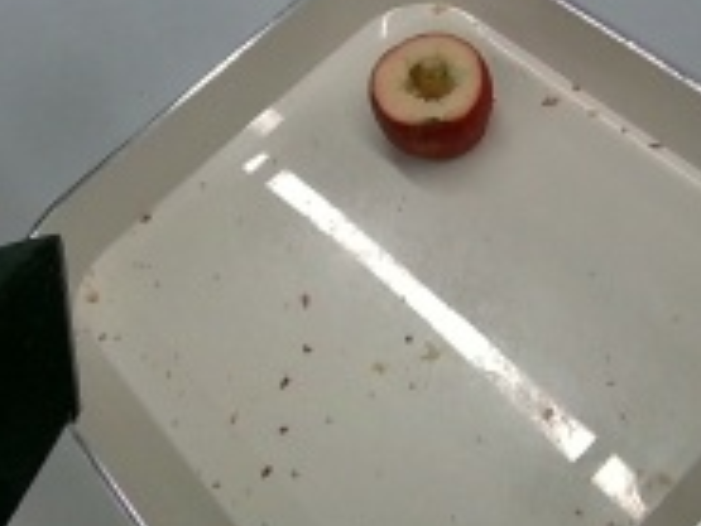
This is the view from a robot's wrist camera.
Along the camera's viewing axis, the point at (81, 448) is 19 cm out.
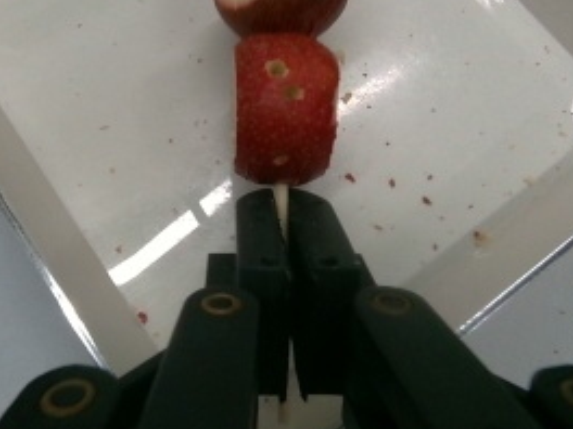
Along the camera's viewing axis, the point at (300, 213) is 9 cm out.
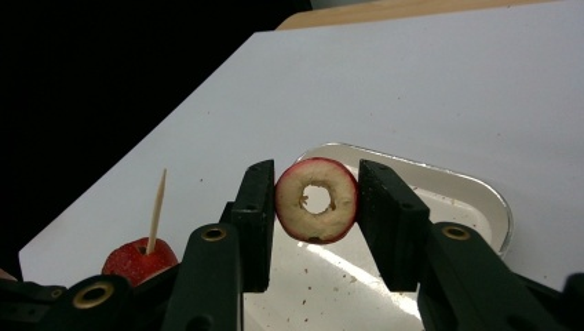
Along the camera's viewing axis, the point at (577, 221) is 15 cm out.
